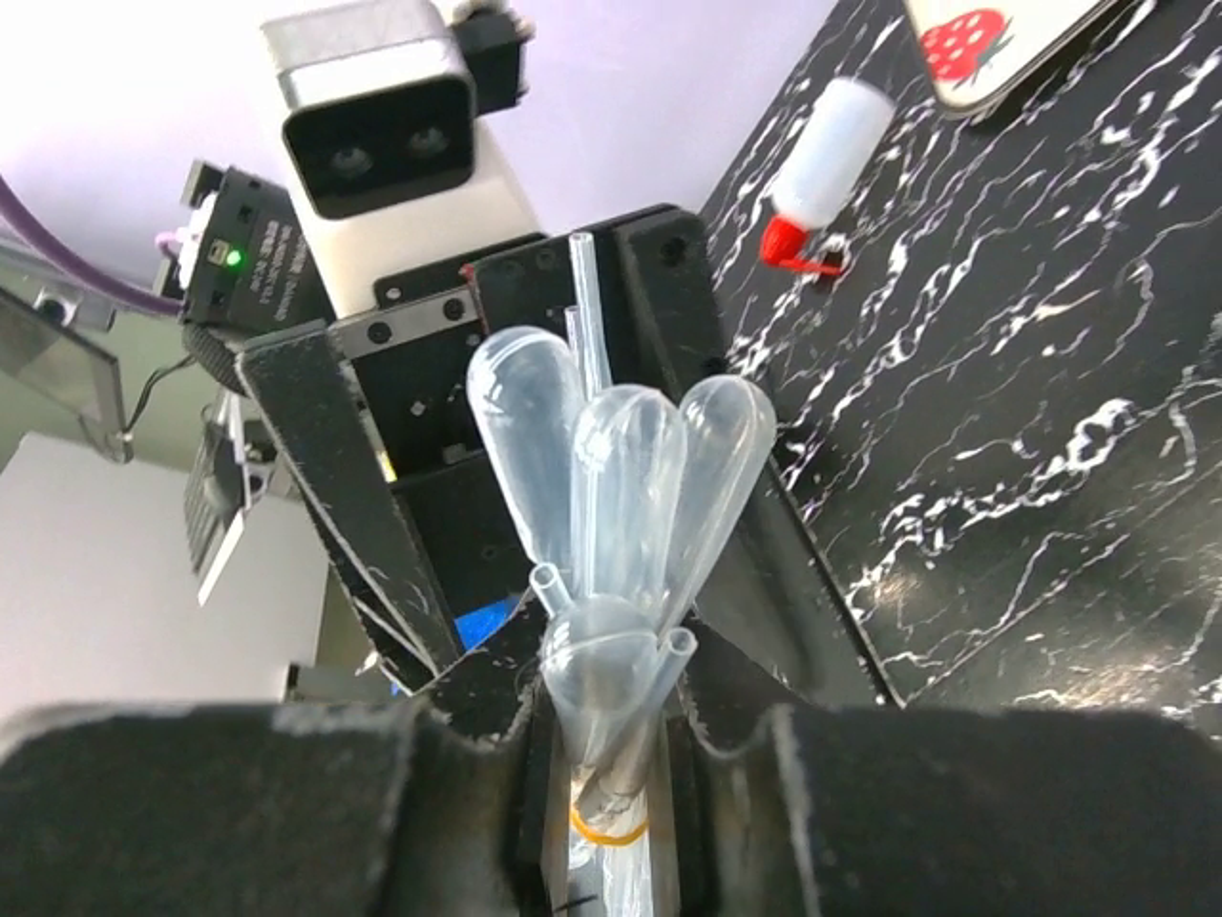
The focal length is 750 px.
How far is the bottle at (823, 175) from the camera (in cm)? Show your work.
Actual size: about 5.9 cm
Opposite edges: (784, 162), (853, 186)
Size in the image = sqrt((853 - 784)^2 + (186 - 162)^2) = 73 px
Depth = focal length * actual size / size in the image = 750 * 5.9 / 73 = 60.6 cm
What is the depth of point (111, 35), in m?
0.632
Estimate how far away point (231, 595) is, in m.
2.378
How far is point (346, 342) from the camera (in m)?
0.187
